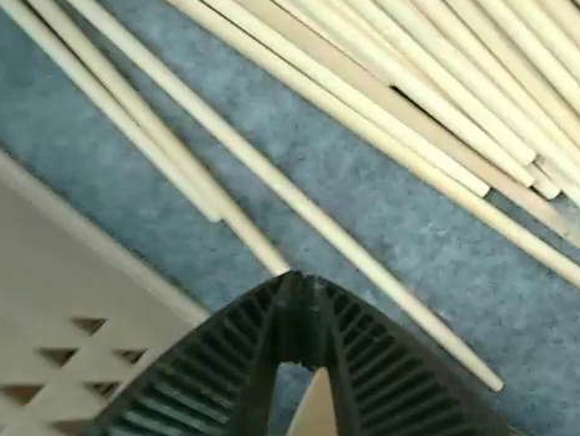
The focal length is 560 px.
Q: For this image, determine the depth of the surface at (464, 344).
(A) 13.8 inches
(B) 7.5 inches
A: B
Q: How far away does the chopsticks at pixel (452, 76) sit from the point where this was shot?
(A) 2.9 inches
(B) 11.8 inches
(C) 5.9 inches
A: C
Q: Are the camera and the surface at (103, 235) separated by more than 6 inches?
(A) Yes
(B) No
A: A
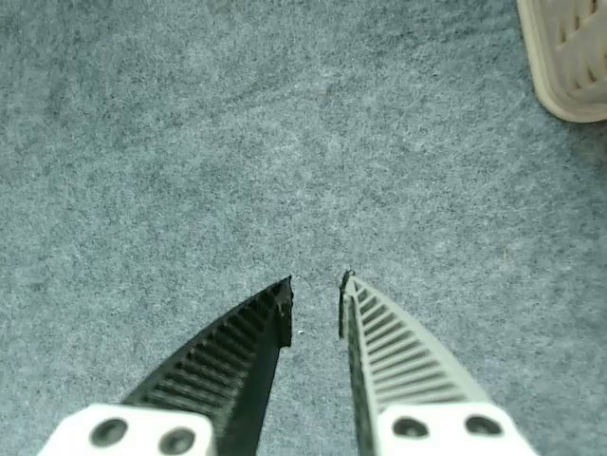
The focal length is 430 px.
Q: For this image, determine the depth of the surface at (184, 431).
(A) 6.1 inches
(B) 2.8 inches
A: B
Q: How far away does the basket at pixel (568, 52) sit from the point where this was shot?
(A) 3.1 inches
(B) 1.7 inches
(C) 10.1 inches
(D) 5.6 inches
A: D
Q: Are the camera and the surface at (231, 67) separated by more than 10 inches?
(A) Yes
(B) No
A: B
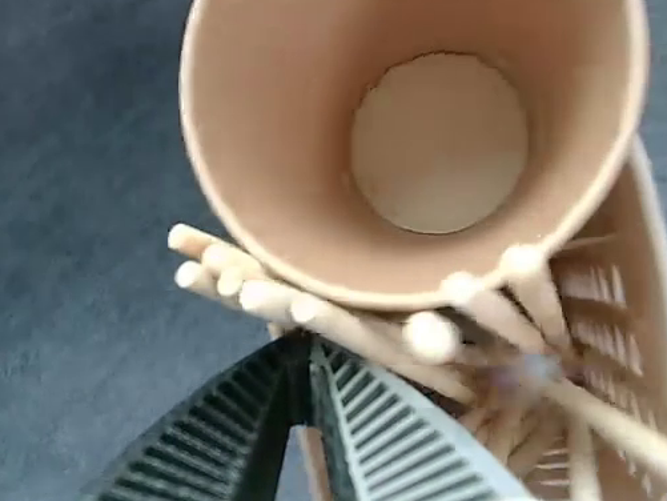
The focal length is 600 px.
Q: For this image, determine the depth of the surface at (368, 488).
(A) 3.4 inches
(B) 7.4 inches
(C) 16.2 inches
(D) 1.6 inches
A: A
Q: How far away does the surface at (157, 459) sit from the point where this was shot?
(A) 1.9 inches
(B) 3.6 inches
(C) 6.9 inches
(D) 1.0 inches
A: B
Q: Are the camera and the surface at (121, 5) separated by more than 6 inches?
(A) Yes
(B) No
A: A
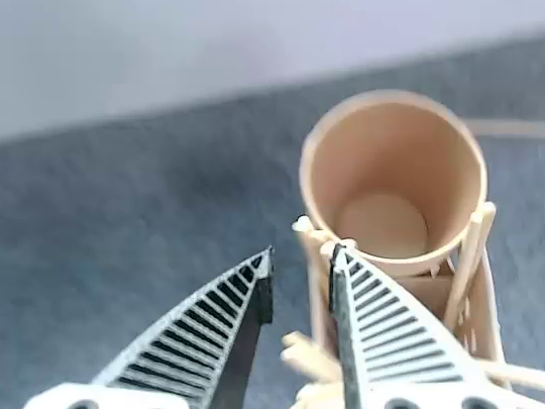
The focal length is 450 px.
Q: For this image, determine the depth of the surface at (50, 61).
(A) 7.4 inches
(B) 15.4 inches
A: B
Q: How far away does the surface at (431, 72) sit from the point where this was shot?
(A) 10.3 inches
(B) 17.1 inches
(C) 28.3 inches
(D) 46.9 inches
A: B
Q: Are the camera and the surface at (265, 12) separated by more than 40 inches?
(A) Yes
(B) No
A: B
